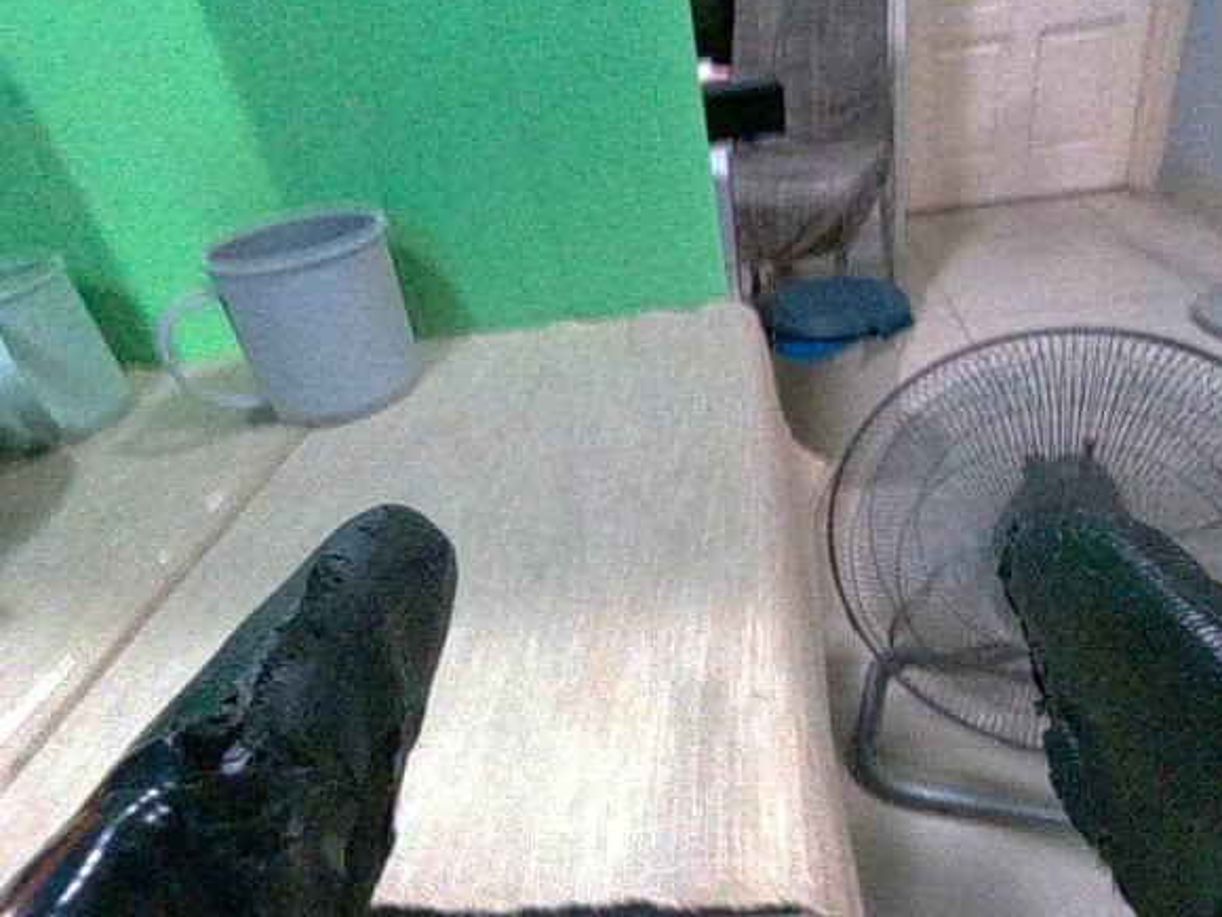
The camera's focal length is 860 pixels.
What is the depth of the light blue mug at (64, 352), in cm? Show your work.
Real size ~ 9.3 cm
Edges: (64, 262), (64, 437)
Size in the image = 437 - 262 = 175 px
Distance = focal length * real size / size in the image = 860 * 9.3 / 175 = 45.7 cm
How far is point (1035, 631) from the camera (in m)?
0.094
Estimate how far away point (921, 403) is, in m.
0.782
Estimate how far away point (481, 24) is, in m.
0.387
